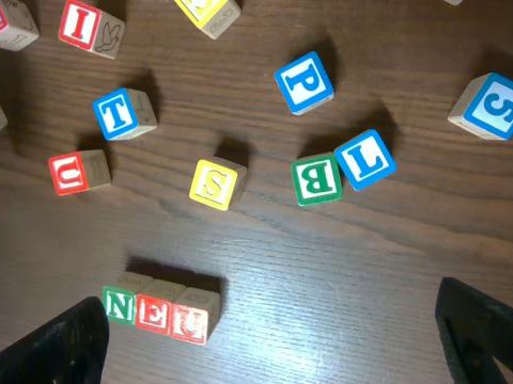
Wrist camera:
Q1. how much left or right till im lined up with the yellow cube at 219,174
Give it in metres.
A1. 0.030 metres left

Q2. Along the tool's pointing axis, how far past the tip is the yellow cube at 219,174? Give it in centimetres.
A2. About 15.3 centimetres

